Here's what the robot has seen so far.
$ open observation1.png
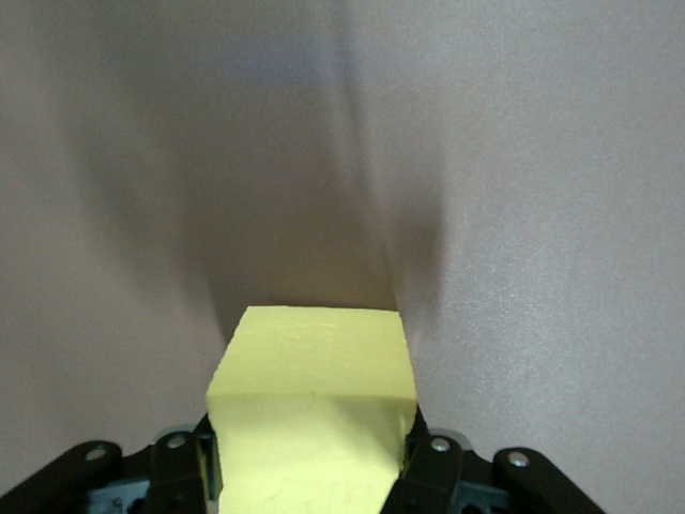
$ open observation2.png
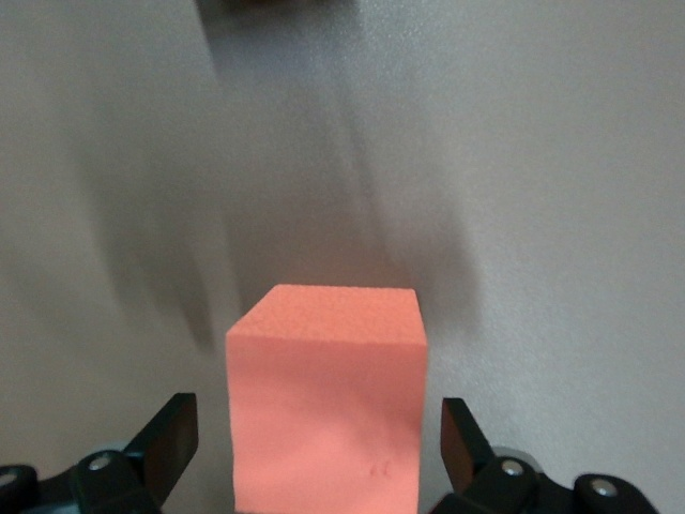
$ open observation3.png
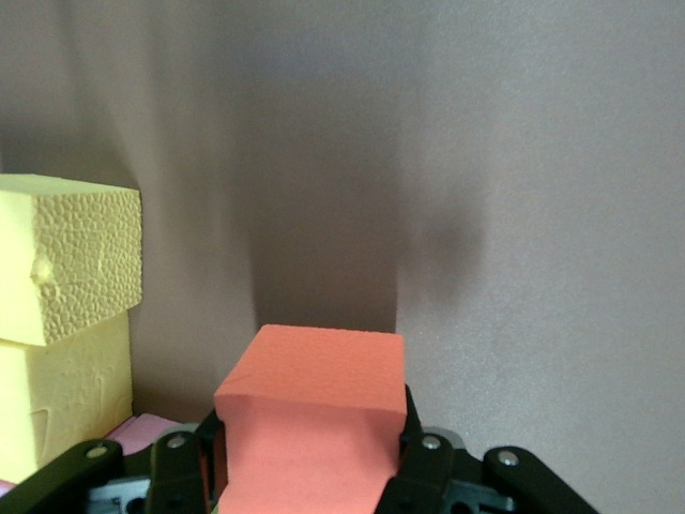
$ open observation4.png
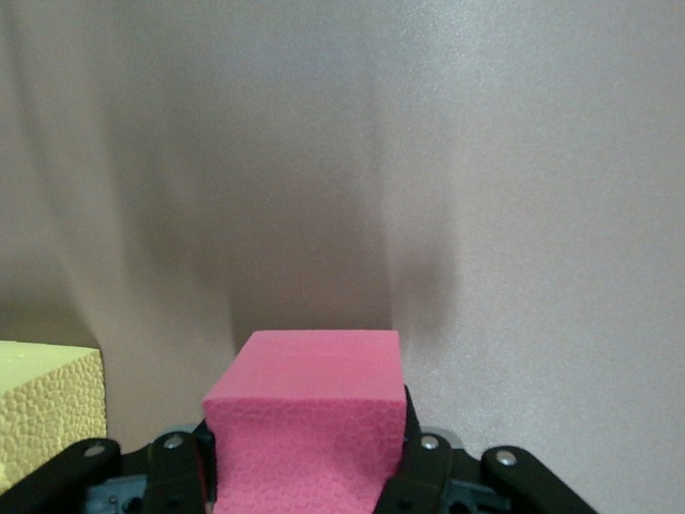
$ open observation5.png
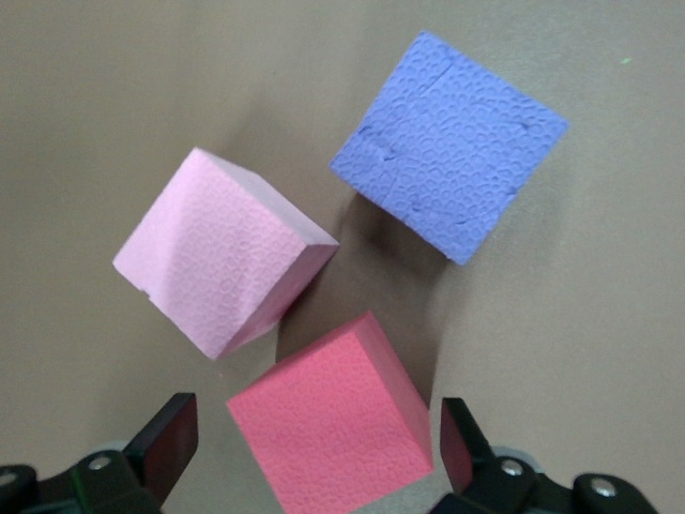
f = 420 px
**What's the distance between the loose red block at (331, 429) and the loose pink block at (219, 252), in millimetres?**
80 mm

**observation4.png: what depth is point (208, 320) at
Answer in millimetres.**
189 mm

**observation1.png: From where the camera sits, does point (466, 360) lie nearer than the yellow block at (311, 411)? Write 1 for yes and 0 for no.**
0

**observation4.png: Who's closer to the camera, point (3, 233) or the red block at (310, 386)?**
the red block at (310, 386)

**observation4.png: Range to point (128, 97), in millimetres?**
182 mm

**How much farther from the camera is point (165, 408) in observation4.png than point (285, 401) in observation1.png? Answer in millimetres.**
80 mm

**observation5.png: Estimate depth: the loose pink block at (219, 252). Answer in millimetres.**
159 mm

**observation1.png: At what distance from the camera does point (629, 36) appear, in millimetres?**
131 mm

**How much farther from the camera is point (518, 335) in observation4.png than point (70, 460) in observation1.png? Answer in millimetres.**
72 mm

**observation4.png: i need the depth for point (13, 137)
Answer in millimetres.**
190 mm

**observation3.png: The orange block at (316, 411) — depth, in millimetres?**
120 mm

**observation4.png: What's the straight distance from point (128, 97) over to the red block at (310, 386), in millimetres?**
151 mm

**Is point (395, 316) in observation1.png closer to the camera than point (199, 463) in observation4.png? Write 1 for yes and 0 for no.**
0

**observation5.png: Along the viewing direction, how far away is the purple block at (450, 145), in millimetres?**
145 mm

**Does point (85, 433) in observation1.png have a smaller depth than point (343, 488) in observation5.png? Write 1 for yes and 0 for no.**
0

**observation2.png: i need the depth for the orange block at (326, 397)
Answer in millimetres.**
123 mm

